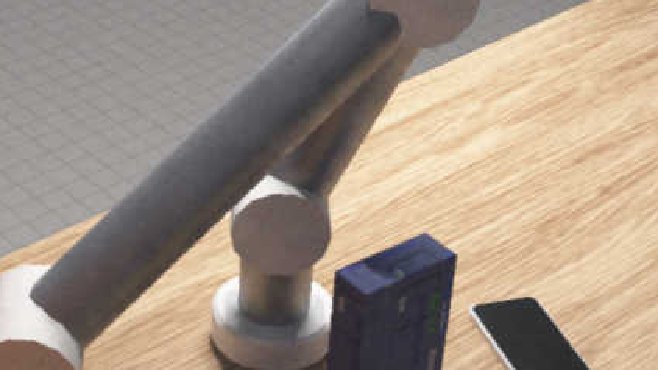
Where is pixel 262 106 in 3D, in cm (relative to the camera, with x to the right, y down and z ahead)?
(-4.9, -5.8, 111.7)

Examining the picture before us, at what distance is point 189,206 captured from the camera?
111.3 centimetres

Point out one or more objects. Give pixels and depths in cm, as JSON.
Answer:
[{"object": "box", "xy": [385, 345], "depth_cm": 117.2}, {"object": "phone", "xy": [537, 353], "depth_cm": 134.1}]

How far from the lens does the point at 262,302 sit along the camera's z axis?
4.229 ft

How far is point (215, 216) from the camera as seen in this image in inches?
44.45

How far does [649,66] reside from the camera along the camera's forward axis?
5.973 ft

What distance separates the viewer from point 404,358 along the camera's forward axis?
3.925 ft

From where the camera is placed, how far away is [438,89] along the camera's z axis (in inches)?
68.51

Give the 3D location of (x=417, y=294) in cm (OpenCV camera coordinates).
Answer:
(6.7, 8.4, 116.6)

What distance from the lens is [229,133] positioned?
111.6 centimetres

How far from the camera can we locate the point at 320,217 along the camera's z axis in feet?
4.016
